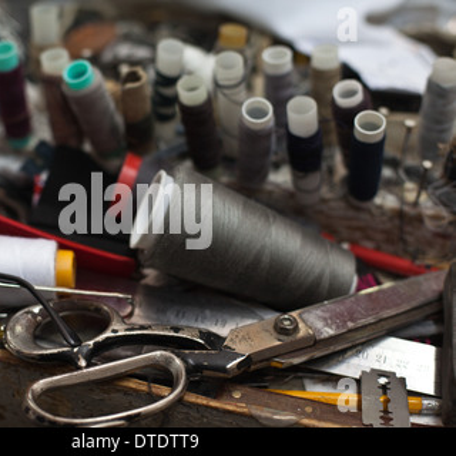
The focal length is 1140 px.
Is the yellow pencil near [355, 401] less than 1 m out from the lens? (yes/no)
Yes.

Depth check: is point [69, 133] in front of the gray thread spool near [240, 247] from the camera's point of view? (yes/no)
No.

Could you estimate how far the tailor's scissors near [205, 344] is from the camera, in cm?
Roughly 53.3 cm from the viewpoint.

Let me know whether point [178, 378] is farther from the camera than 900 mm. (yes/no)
No.

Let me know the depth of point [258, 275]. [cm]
Somewhere near 56.8 cm.

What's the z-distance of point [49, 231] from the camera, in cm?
Approximately 59.6 cm.

